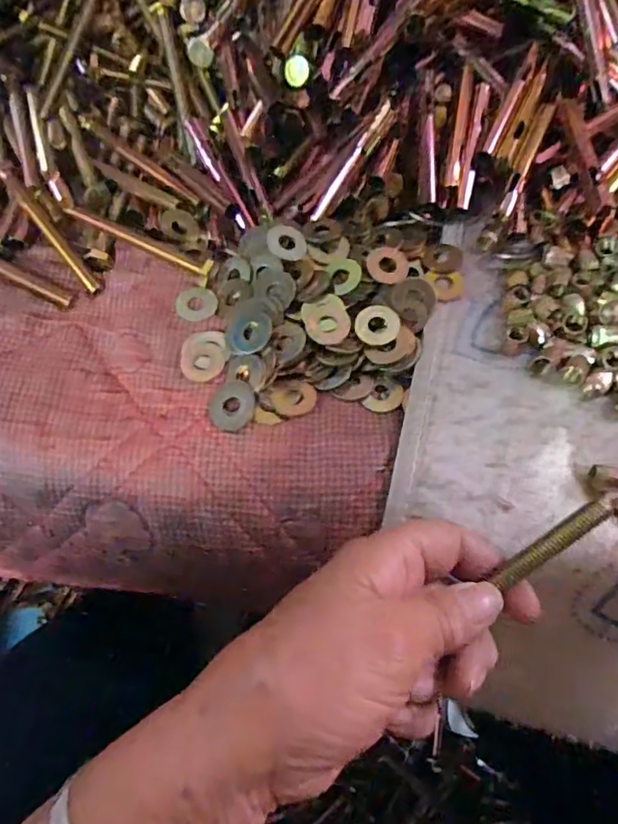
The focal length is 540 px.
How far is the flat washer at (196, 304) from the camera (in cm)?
32.0
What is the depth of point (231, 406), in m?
0.282
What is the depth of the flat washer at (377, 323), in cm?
29.6
